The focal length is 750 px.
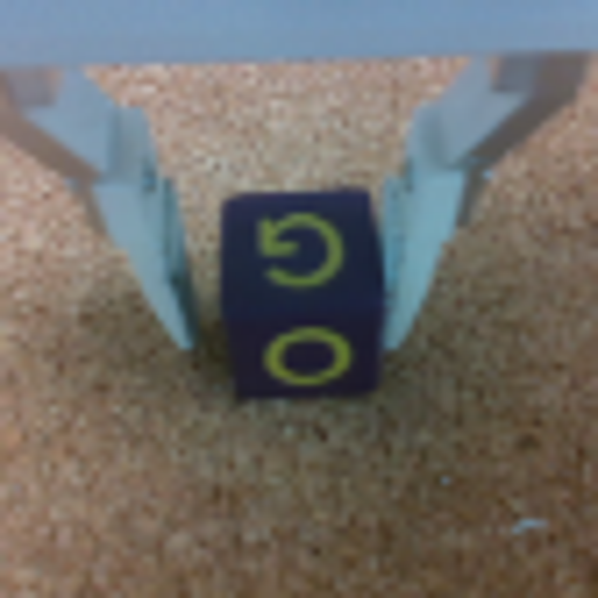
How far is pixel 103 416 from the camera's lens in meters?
0.18

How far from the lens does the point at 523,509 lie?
0.541ft

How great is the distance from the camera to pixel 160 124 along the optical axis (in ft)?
0.81

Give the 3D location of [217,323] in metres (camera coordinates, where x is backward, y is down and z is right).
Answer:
(-0.196, 0.006, -0.023)

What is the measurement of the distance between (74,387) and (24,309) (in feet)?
0.10

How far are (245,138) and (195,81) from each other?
3.5 centimetres

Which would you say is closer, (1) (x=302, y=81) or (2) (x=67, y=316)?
(2) (x=67, y=316)

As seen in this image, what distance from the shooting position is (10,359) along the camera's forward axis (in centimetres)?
19.0

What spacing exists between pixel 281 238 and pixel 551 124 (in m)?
0.12

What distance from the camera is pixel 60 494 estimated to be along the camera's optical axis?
6.62 inches

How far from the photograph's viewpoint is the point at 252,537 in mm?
162

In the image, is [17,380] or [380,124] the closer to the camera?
[17,380]

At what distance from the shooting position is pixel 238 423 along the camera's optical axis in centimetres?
17.8

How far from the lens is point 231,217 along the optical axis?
16.9 cm

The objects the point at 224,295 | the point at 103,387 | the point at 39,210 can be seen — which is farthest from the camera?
the point at 39,210

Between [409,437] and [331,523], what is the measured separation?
28 mm

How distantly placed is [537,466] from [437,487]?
0.02m

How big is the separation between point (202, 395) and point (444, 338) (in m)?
0.06

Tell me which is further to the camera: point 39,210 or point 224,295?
point 39,210

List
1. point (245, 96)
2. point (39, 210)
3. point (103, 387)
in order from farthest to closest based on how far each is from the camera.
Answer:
point (245, 96)
point (39, 210)
point (103, 387)

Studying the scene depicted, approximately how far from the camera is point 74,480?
0.558 feet

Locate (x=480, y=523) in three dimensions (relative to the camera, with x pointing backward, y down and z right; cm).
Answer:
(-16.3, 4.8, 3.8)

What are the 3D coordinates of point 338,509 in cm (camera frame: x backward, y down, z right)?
(-16.5, 4.6, 0.7)
